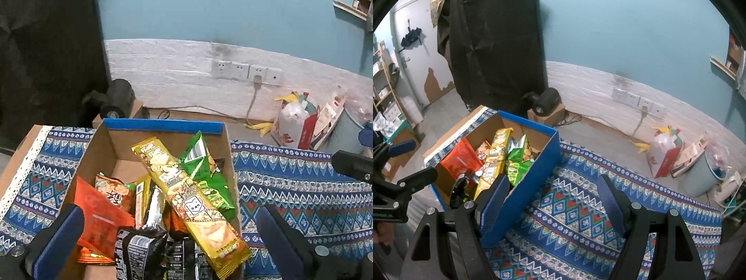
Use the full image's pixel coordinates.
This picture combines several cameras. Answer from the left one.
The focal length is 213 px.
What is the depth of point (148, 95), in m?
1.06
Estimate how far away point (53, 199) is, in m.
0.38
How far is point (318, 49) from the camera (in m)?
0.69
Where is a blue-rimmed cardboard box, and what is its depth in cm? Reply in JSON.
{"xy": [163, 125], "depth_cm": 37.0}
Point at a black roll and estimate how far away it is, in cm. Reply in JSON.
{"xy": [117, 99], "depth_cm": 89.3}
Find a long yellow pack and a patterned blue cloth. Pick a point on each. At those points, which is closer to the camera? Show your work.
Long yellow pack: at (188, 201), depth ≈ 23.4 cm
Patterned blue cloth: at (309, 188), depth ≈ 37.7 cm
Compare the depths: 23.4 < 37.7
Closer: long yellow pack
